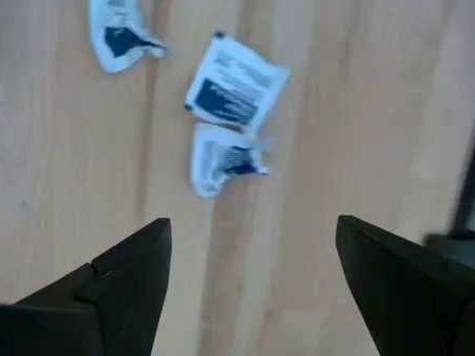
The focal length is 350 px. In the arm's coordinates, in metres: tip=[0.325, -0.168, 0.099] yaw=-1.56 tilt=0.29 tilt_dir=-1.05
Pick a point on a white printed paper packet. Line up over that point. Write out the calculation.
White printed paper packet: at (225, 150)
Where the gripper would land: (197, 168)
Error right in the image ≈ 0.017 m
Error up in the image ≈ 0.010 m
Image right, in the arm's axes = (cos(yaw), sin(yaw)) = (cos(-1.56), sin(-1.56)) = (0.011, -1.000)
Image up, in the arm's axes = (-sin(yaw), cos(yaw)) = (1.000, 0.011)
Move = error right × image right + error up × image up = 0.017 × (0.011, -1.000) + 0.010 × (1.000, 0.011) = (0.010, -0.017) m
New position = tip + move = (0.325, -0.168) + (0.010, -0.017) = (0.335, -0.185) m
Length of the move = √(0.010² + (-0.017)²) = 0.01972 m
Lined up already (within 0.02 m)? 0.01972 < 0.02, so yes
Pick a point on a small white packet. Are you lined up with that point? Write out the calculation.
Small white packet: at (122, 40)
Where the gripper would land: (197, 168)
Error right in the image ≈ -0.038 m
Error up in the image ≈ 0.069 m
Image right, in the arm's axes = (cos(yaw), sin(yaw)) = (cos(-1.56), sin(-1.56)) = (0.011, -1.000)
Image up, in the arm's axes = (-sin(yaw), cos(yaw)) = (1.000, 0.011)
Move = error right × image right + error up × image up = -0.038 × (0.011, -1.000) + 0.069 × (1.000, 0.011) = (0.069, 0.039) m
New position = tip + move = (0.325, -0.168) + (0.069, 0.039) = (0.394, -0.129) m
Length of the move = √(0.069² + 0.039²) = 0.079 m
Lined up (within 0.02 m)? 0.079 ≥ 0.02, so no
